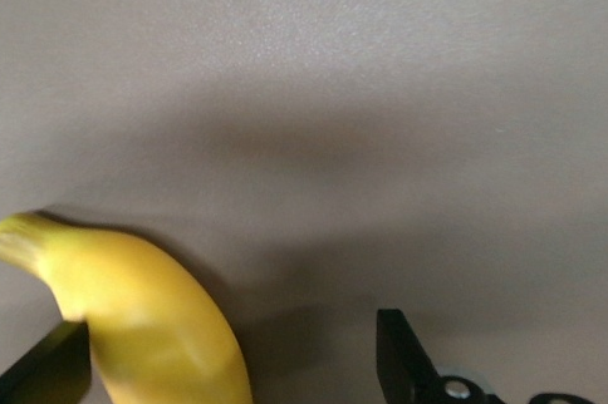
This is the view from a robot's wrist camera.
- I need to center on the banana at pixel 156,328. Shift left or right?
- left
